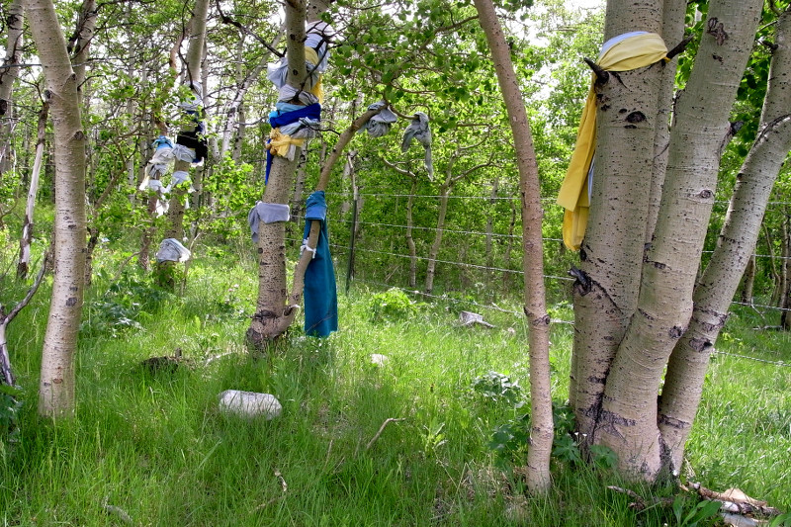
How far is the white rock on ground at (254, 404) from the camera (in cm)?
291.0
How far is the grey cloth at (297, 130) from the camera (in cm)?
381.1
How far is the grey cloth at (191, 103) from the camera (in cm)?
479.3
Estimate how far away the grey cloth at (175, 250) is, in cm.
534.4
